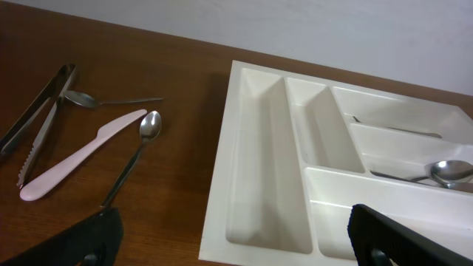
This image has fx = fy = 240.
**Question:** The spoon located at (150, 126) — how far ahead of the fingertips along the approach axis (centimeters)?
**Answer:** About 21 cm.

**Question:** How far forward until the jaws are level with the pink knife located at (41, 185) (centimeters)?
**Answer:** About 11 cm, forward only.

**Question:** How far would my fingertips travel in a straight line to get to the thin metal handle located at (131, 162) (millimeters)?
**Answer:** roughly 220 mm

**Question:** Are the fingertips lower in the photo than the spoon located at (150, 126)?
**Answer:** Yes.

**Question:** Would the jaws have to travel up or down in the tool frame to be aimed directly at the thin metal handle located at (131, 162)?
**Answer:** It's down in the gripper's frame.

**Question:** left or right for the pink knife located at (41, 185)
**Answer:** Should be left.

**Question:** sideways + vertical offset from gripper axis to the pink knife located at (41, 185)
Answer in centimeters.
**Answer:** The gripper should go 19 cm to the left and 7 cm down.

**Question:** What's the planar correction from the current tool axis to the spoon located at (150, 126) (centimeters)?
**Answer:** The sideways and vertical offset from the gripper's axis to the spoon located at (150, 126) is 11 cm to the left and 6 cm down.

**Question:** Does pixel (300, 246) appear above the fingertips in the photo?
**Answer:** No.

